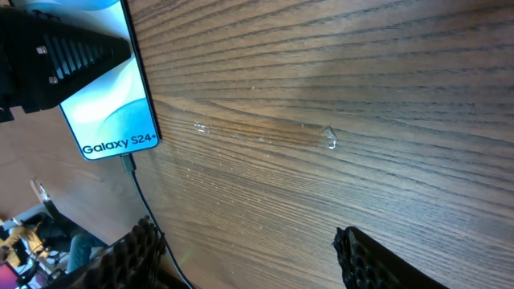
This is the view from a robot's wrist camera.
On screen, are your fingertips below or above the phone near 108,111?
below
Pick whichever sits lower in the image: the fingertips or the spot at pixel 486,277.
the spot at pixel 486,277
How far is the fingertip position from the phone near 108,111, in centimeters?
23.1
